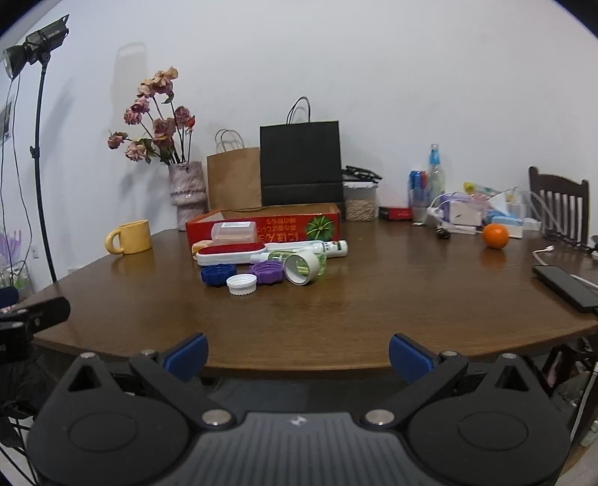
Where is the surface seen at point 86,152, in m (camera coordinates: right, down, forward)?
(-1.018, -0.562, 0.947)

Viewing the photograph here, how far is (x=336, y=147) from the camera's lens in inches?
31.00

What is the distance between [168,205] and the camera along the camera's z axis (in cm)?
100.7

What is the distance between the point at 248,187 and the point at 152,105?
1.920 feet

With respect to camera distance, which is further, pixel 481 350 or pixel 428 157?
pixel 428 157

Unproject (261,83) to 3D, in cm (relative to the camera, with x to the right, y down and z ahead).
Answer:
(-13.9, -66.8, 82.6)

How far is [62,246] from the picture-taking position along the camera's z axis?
1114mm

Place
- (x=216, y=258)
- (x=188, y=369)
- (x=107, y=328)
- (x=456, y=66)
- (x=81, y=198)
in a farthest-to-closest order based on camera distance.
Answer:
(x=81, y=198), (x=456, y=66), (x=216, y=258), (x=107, y=328), (x=188, y=369)

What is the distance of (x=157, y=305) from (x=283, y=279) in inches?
7.28

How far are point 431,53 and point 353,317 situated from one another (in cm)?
105.7

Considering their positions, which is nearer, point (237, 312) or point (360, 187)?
point (237, 312)

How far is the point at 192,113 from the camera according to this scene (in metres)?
0.879

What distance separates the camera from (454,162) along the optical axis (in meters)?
0.851

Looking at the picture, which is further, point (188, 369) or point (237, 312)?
point (237, 312)

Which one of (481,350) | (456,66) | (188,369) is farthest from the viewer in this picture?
(456,66)

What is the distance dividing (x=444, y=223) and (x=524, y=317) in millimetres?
488

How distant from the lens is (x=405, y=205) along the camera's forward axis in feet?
3.051

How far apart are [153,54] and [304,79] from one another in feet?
2.256

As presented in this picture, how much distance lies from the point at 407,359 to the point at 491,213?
2.431 ft

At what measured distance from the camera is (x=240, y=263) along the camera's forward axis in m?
0.478

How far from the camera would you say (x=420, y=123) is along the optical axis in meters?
0.822

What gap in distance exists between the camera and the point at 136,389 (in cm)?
7.4

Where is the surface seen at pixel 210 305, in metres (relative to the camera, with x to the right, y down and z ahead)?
(-0.112, 0.046, 0.337)
